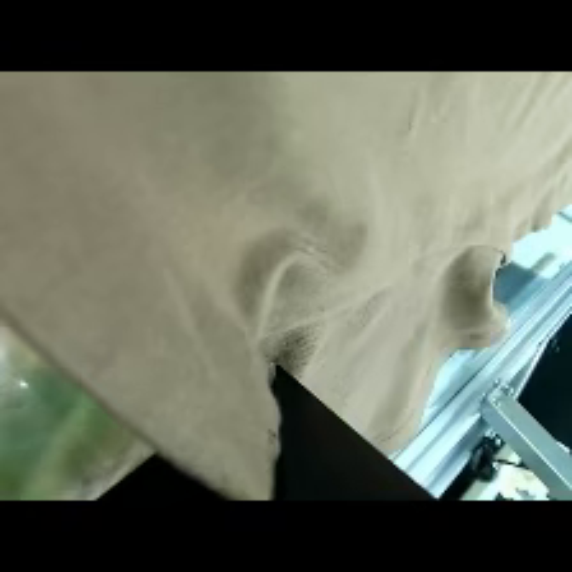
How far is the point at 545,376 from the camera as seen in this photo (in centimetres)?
58.9

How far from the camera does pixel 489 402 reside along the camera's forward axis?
1.517ft

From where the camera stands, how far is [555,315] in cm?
54.4

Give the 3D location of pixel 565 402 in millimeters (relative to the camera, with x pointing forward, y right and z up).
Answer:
(586, 286, -102)

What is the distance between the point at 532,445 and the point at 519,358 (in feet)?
0.28

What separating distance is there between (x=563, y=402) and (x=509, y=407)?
16.4 cm

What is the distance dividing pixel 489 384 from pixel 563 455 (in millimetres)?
70

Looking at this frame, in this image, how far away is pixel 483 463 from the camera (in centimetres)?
61.3

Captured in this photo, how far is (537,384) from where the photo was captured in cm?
59.9

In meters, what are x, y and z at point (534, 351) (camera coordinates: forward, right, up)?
(0.515, 0.226, -0.047)

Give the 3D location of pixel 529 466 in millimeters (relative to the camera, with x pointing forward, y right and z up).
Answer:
(445, 191, -124)

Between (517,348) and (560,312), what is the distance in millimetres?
85

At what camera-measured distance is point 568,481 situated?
1.370ft

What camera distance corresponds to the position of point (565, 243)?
0.46 metres

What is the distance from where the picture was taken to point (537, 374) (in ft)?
1.95

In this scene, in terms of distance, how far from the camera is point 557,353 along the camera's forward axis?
1.874ft
